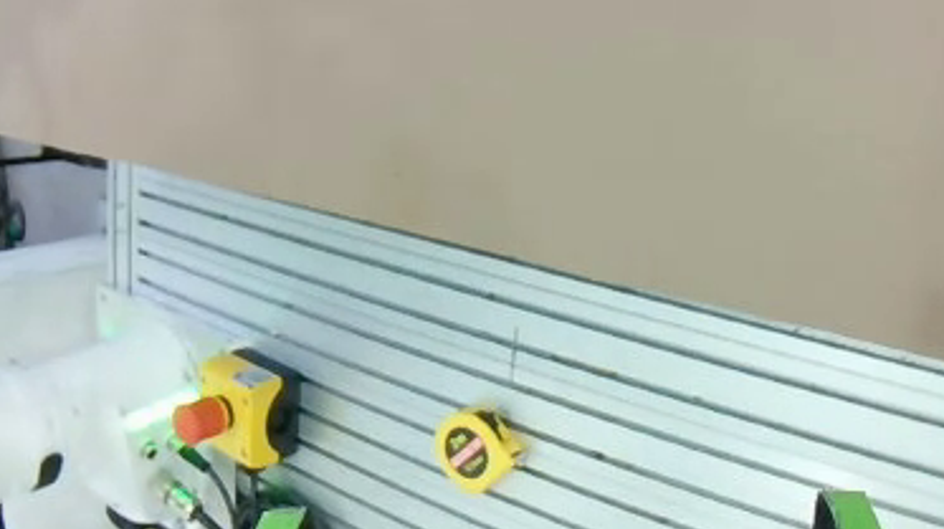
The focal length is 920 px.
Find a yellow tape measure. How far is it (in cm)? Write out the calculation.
Location: (477, 441)
Opposite edges: (447, 418), (504, 475)
Apparent span = √((504 - 447)² + (475 - 418)²) = 81 px
True span ≈ 5.9 cm
Depth = focal length × true span / apparent span = 920 × 5.9 / 81 = 67.0 cm
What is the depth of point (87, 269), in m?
1.915
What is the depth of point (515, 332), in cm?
64.1
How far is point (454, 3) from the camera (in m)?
0.458
